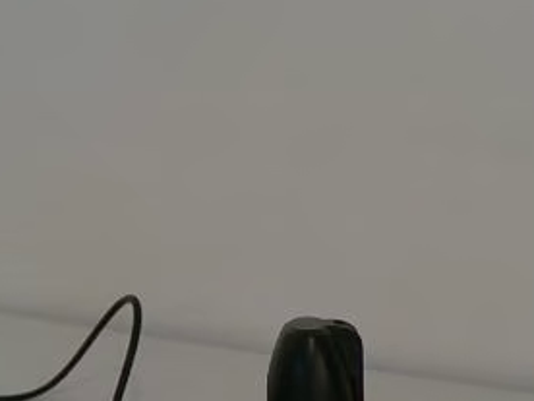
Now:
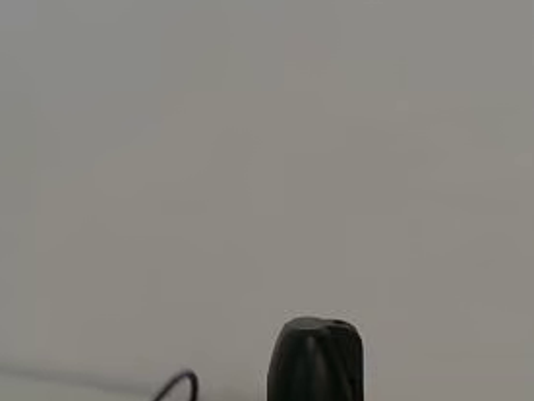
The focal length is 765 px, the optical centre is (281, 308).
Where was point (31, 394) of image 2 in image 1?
out of view
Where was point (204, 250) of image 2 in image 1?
[145, 178]
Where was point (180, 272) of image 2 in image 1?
[122, 201]
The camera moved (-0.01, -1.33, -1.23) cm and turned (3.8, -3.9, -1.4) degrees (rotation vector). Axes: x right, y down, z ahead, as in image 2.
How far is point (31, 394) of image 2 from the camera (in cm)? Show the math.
Same point in image 1: out of view, so can't triangulate
Depth ≈ 52.4 cm
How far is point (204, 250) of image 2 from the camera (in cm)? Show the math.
Same point in image 1: (145, 178)
Lens distortion: small
Without the rotation = (145, 178) rotated by (-3.8, 3.9, 1.4) degrees = (202, 228)
Disparity in y = 228 - 250 = -22 px
Pixels from centre = 228 - 308 = -80 px
Depth = (focal length · move down - pixels from centre · move ahead) / disparity = (765 · (-1.33) - (-80) · (-1.23)) / (-22) = (-1017.45 - 98.4) / (-22) = -1115.85 / (-22) = 50.7 cm
